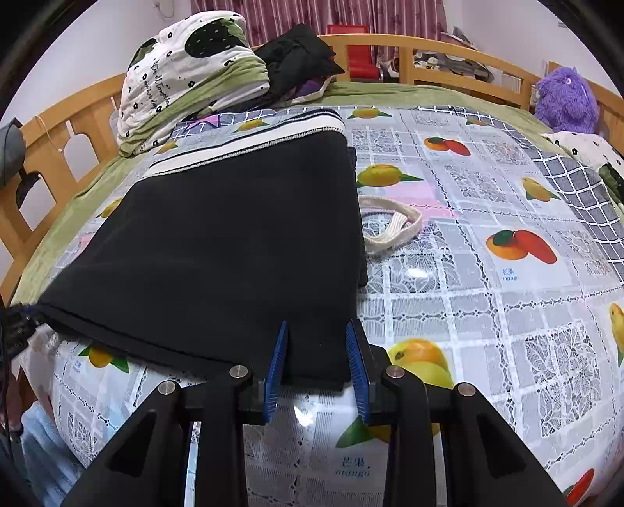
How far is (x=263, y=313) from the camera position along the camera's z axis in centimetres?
12.6

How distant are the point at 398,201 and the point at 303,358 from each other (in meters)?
0.18

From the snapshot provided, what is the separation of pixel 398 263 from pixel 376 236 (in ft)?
0.10

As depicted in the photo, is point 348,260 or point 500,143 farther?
point 500,143

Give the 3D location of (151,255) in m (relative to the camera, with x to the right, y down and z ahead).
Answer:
(-0.130, -0.008, 0.158)

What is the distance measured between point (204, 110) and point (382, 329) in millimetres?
719

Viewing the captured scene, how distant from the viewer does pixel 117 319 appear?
12.4 centimetres

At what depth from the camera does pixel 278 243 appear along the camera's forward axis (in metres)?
0.15

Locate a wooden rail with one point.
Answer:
(51, 156)

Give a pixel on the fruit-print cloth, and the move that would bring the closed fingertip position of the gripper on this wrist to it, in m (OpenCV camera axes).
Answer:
(488, 312), offset (0.118, -0.004, 0.005)

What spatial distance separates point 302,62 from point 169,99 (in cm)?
42.7

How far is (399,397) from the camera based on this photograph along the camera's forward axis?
2.64 inches

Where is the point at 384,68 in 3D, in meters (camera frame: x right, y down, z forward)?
(0.506, -1.468, 1.284)

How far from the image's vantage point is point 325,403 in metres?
0.11

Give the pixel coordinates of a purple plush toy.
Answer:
(566,98)

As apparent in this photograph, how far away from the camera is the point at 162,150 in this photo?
0.47 metres

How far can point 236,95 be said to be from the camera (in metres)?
0.52

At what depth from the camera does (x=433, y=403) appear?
0.07 m

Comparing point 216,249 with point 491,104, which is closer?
point 216,249

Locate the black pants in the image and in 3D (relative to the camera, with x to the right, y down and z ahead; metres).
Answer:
(218, 250), at (-0.066, -0.011, 0.153)

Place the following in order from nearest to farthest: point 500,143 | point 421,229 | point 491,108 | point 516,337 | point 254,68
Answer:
1. point 516,337
2. point 421,229
3. point 500,143
4. point 254,68
5. point 491,108
